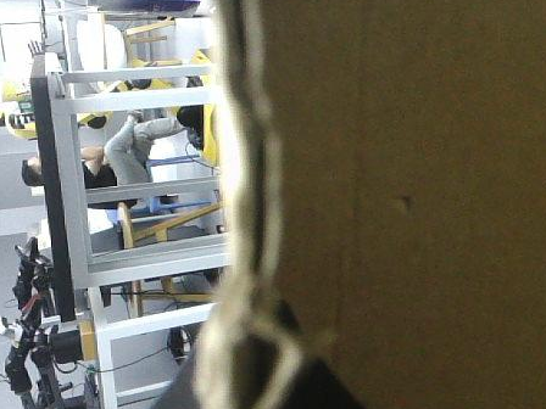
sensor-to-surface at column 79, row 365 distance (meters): 1.97
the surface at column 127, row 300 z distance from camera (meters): 3.12
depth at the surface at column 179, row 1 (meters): 2.08
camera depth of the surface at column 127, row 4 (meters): 2.09
